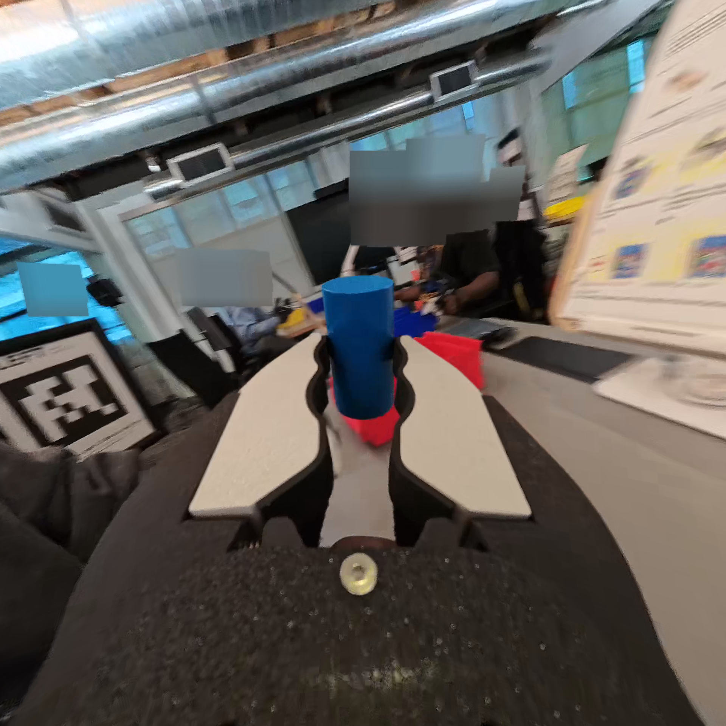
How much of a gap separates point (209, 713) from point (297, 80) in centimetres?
395.2

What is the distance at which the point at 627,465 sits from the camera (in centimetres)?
36.5

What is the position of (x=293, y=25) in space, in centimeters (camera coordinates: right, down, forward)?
(-53.7, -259.9, 234.3)

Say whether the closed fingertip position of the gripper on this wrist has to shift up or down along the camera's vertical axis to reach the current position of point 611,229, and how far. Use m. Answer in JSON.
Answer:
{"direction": "up", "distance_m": 0.179}

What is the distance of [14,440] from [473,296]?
1460mm

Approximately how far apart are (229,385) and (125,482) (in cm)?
124.4

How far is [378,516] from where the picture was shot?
0.43 meters

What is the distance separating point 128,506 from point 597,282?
22.11 inches

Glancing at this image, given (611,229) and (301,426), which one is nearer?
(301,426)

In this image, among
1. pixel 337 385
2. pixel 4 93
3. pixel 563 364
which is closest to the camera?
pixel 337 385

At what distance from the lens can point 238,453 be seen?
0.07m

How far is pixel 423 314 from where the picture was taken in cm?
122.7

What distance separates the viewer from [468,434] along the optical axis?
0.08 metres

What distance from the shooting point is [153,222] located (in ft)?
14.84

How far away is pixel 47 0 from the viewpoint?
176.0 cm

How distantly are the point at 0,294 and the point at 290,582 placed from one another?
6.28 metres

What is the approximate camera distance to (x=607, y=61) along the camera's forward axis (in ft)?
14.88

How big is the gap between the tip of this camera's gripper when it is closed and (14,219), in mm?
4648

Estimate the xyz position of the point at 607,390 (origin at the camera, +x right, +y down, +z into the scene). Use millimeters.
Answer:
(395, 44, 493)

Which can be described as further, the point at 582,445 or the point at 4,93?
the point at 4,93

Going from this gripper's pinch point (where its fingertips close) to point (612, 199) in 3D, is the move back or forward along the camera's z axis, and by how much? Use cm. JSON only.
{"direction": "forward", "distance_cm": 29.2}

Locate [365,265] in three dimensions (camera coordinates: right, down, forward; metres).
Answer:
(0.028, -1.304, 4.079)

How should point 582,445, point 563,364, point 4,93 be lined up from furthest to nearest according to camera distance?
point 4,93 > point 563,364 > point 582,445

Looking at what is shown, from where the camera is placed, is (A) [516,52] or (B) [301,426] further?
(A) [516,52]

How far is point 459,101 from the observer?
4671 mm

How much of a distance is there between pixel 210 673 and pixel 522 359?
0.76 meters

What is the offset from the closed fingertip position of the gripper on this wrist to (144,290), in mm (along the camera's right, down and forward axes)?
(-3328, -1092, 4491)
